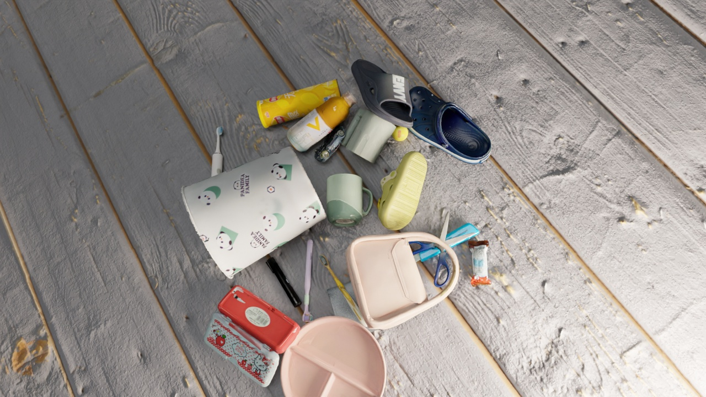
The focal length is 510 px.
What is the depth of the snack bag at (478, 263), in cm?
110.3
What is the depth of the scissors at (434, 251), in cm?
111.7
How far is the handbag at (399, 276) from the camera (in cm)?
107.7
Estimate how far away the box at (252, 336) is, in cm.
110.9
